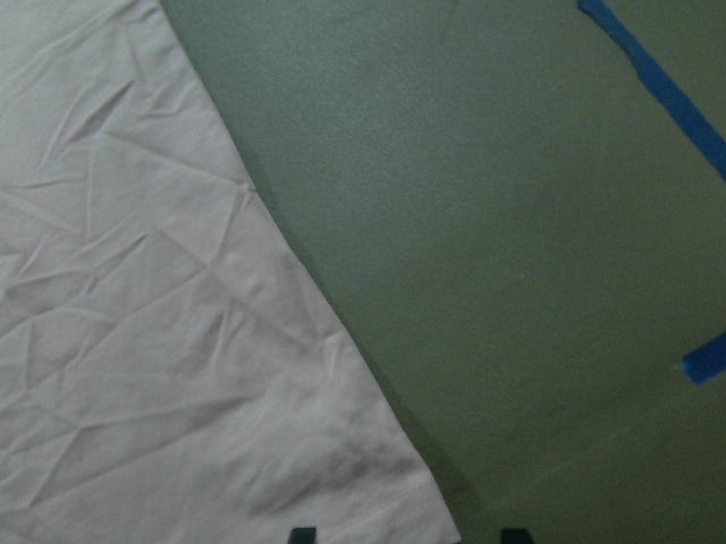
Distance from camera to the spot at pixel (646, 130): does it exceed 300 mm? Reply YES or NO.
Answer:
NO
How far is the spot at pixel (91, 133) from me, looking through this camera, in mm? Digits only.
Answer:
233
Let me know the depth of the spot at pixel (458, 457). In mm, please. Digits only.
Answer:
180
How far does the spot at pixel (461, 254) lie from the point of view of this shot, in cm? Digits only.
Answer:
19.9
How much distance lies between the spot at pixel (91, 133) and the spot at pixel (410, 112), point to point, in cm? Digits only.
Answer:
14.1
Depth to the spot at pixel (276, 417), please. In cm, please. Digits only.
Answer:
18.9
